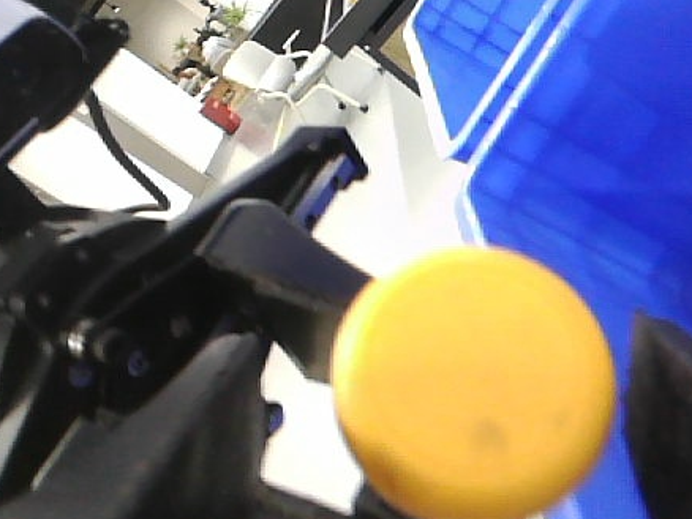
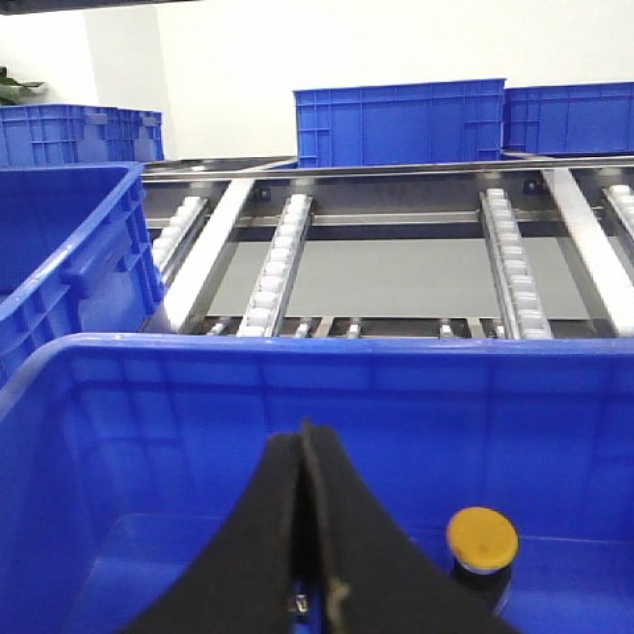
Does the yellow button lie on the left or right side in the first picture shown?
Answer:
Right
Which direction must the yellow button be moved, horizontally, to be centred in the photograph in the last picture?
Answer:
Left
